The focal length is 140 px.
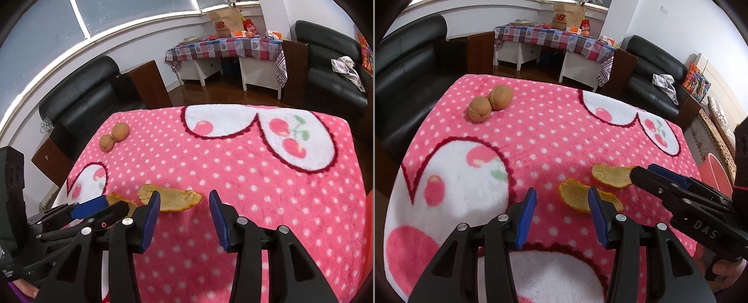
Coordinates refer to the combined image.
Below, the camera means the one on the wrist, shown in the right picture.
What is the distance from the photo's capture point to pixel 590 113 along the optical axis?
220 mm

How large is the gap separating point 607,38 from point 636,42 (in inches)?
15.81

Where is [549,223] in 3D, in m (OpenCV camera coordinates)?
(-0.011, 0.060, 0.114)

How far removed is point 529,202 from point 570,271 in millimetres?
70

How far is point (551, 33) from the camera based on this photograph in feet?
3.063

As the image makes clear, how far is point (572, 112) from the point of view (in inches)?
8.29

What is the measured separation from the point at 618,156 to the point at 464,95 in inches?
9.69

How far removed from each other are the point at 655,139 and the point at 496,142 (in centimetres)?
26.6

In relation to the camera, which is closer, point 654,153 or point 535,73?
point 654,153

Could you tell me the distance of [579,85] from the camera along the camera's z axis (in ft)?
4.378

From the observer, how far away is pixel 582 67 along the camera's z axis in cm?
112.6

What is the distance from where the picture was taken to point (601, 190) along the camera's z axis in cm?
13.6

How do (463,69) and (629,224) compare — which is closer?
(629,224)

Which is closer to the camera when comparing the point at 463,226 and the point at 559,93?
the point at 463,226

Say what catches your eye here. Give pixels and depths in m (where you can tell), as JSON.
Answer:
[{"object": "pink bin", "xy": [715, 175]}, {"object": "pink dotted blanket", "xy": [552, 130], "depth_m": 0.181}, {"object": "checked-cloth table", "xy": [554, 39], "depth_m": 0.970}]

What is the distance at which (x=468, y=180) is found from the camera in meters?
0.116

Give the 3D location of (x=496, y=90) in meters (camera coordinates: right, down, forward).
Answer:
(-0.089, -0.084, 0.166)

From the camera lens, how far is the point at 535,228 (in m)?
0.108
